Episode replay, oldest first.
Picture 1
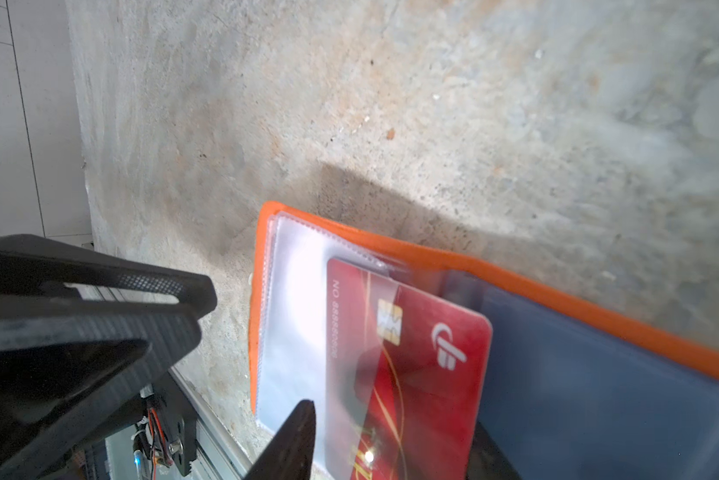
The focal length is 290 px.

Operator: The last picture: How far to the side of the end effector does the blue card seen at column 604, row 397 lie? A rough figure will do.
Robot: 2 in right
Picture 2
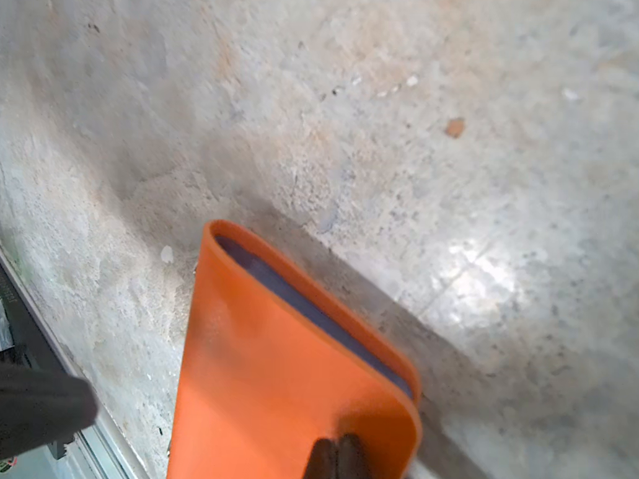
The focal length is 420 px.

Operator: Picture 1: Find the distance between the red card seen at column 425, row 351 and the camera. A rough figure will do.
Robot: About 3 in
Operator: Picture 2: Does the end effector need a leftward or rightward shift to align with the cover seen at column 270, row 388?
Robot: Left
